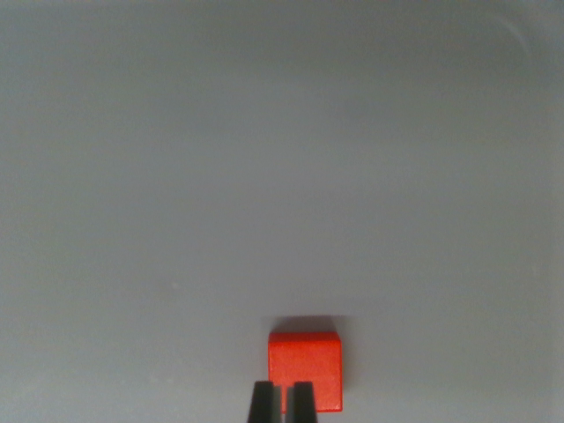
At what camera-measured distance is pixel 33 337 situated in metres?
0.34

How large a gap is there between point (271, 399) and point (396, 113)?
9.52 inches

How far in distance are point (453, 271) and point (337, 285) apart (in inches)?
2.92

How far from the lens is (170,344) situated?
34.2 cm

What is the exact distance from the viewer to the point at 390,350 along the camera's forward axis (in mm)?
347

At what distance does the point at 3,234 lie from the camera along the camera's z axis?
0.34 metres

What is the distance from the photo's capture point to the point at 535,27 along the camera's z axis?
1.105 feet

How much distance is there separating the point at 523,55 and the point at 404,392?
0.738 feet

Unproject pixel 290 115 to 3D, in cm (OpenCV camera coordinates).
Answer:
(0.3, -6.3, 33.6)

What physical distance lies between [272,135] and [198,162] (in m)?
0.05

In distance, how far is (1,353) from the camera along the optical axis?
1.114 ft

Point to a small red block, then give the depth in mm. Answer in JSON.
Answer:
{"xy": [305, 361], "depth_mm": 323}

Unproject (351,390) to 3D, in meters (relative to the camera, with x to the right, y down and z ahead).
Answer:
(0.042, 0.111, 0.348)

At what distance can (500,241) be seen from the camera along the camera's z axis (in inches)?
13.56

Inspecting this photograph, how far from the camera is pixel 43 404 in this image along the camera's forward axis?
34.2 centimetres
